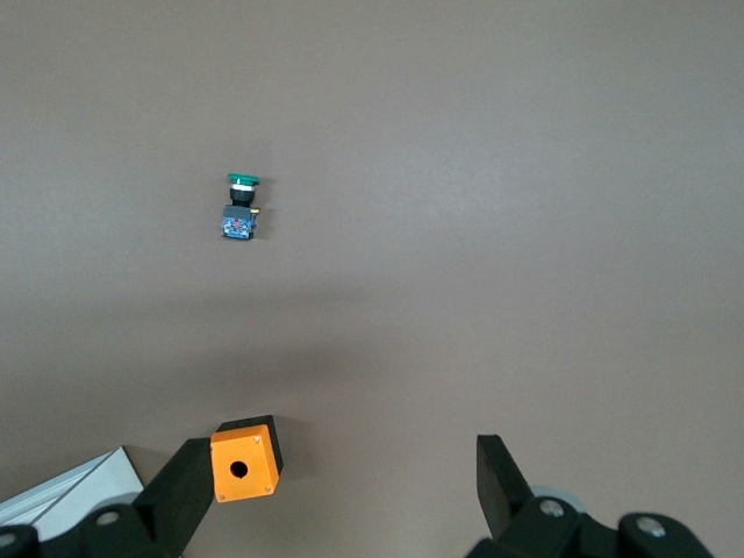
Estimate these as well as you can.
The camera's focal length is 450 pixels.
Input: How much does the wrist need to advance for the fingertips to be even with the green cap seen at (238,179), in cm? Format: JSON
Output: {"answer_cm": 40.0}
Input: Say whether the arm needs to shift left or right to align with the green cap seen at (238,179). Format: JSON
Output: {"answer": "left"}
